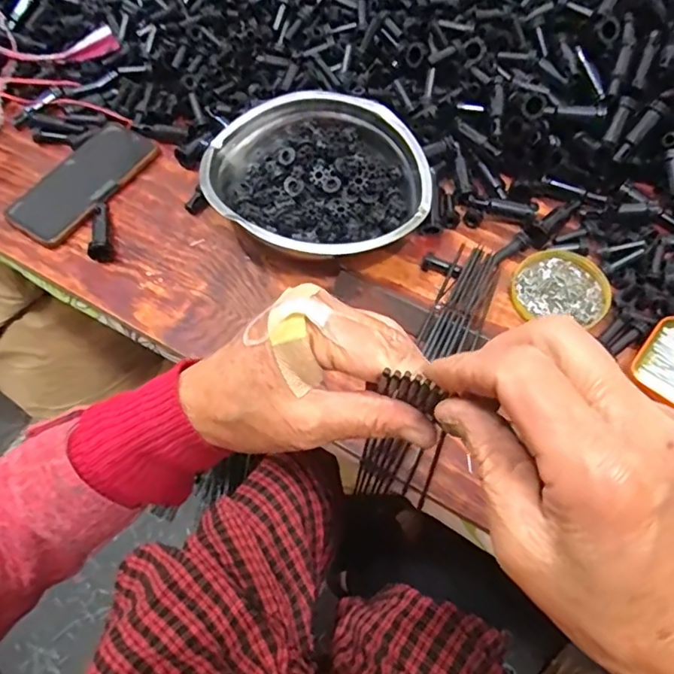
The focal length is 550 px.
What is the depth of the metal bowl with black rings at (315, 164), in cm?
53.7
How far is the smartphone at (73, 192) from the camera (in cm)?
59.8
